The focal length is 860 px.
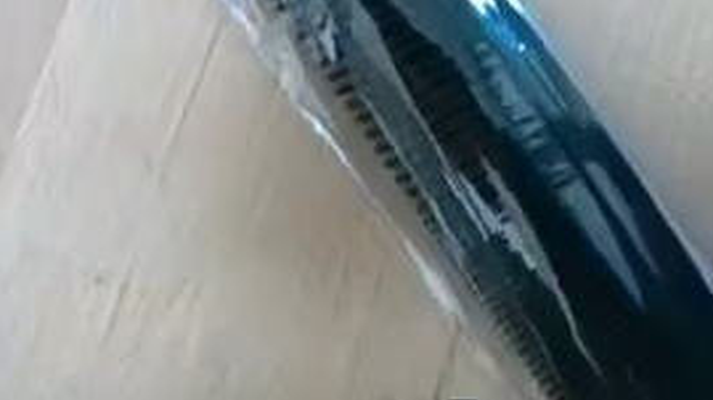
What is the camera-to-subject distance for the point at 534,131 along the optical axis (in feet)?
0.371

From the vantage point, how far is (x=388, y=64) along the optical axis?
11.5cm

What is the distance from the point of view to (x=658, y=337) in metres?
0.107

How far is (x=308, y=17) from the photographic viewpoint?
0.117 m

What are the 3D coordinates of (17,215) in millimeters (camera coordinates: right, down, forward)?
(-38, 2, 109)

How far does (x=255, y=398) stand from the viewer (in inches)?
4.09

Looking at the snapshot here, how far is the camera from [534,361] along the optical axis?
106mm

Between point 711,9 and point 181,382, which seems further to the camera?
point 711,9

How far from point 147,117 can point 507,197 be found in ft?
0.148

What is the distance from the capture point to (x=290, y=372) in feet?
0.345

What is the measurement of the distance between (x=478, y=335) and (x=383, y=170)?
0.024m

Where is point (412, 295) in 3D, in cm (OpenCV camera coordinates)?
(0.7, 1.2, 10.9)

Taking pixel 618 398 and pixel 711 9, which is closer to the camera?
pixel 618 398

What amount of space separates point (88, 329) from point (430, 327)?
3.9 centimetres

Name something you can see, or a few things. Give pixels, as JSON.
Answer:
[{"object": "clear packet", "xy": [489, 205]}]

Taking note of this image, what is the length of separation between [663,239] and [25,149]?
0.261ft

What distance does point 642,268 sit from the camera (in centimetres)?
10.9
